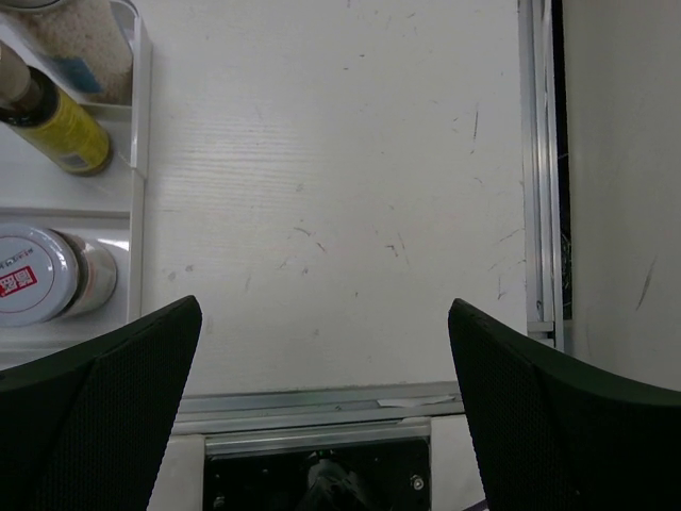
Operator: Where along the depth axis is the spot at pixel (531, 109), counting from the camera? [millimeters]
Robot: 457 mm
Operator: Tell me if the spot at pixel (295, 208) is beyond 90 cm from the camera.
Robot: no
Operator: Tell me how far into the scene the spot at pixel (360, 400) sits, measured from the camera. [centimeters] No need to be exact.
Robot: 38 cm
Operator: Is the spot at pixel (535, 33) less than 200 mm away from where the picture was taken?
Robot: no
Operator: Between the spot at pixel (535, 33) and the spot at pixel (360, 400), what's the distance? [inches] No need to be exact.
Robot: 17 in
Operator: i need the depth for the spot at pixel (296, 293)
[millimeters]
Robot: 372 mm
